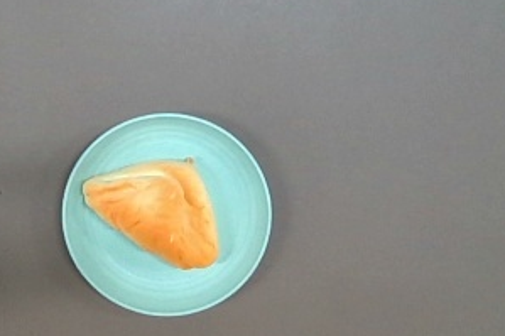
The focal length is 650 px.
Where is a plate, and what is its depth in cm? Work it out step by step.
Position in the image: (134, 277)
Endpoints: (63, 214), (271, 214)
Size in the image = 271 - 63 = 208 px
Physical size ≈ 20.2 cm
Distance from the camera = focal length · physical size / size in the image = 650 · 20.2 / 208 = 63.1 cm
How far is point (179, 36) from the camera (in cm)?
61.8
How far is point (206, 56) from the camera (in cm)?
62.1
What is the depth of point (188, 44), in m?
0.619
